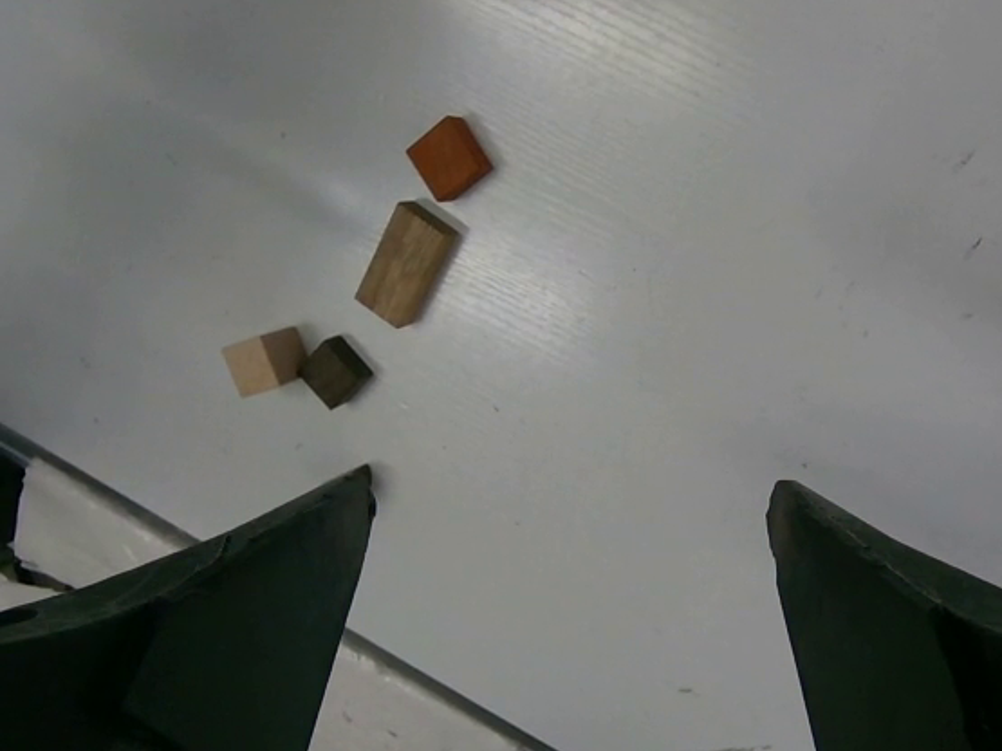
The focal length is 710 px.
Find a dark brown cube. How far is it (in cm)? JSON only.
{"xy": [334, 372], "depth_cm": 39.4}
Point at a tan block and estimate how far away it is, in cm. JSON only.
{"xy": [266, 361], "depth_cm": 38.7}
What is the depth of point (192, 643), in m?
0.085
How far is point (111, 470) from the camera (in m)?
0.488
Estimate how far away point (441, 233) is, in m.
0.354
